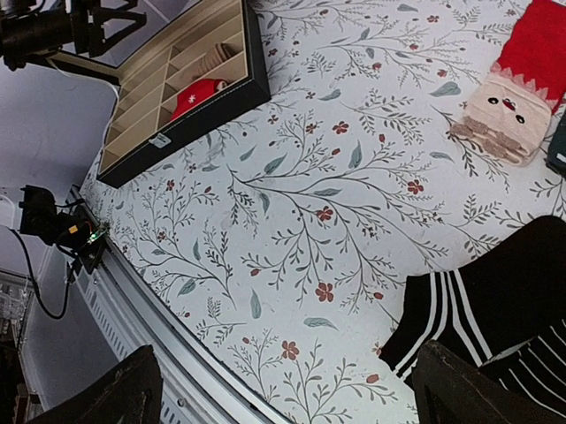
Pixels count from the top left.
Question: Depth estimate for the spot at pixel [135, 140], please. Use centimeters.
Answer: 45.9 centimeters

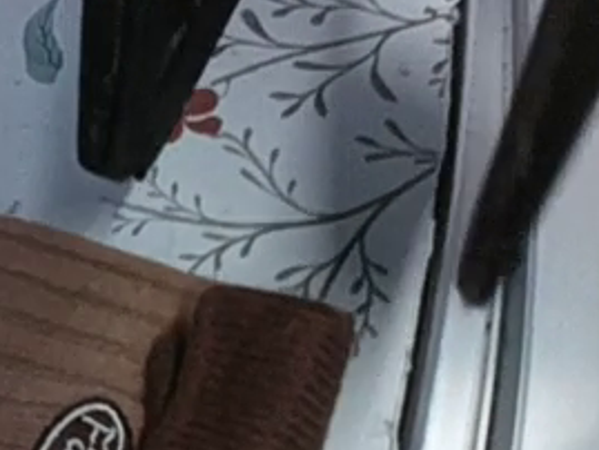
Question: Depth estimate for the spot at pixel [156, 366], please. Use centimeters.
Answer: 11.3 centimeters

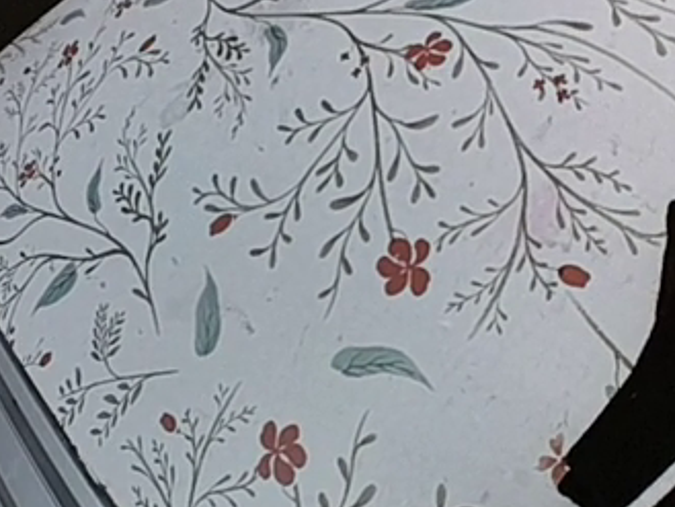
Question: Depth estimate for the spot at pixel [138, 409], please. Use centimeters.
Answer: 23.2 centimeters

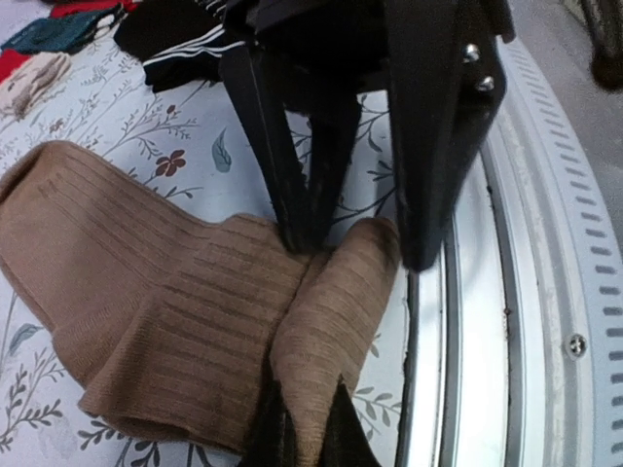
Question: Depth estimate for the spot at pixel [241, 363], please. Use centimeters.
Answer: 10.0 centimeters

